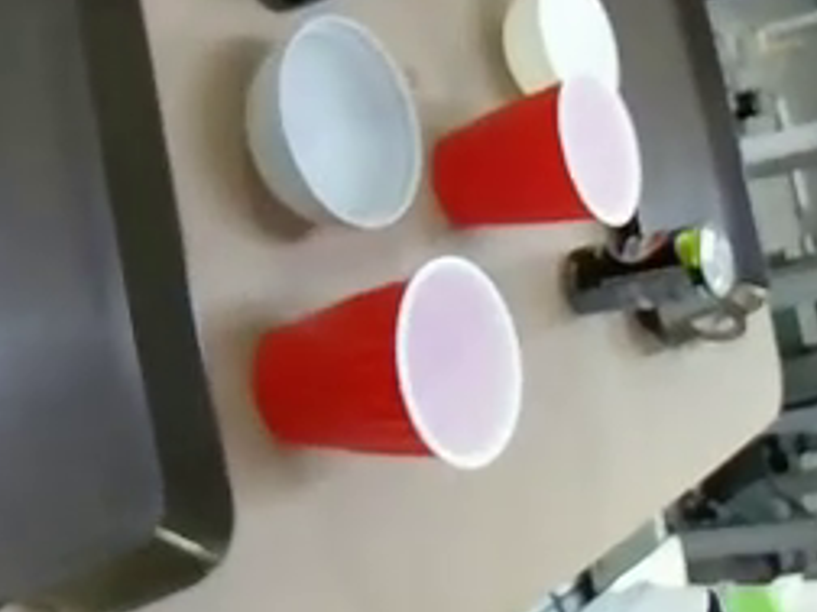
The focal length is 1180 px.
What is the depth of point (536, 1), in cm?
80.6
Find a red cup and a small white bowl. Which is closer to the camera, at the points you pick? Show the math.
Red cup: pixel (348, 396), depth: about 53.4 cm
Small white bowl: pixel (332, 111), depth: about 64.9 cm
Comparison: 53.4 < 64.9
Closer to the camera: red cup
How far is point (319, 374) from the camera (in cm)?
55.0
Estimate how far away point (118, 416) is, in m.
0.51
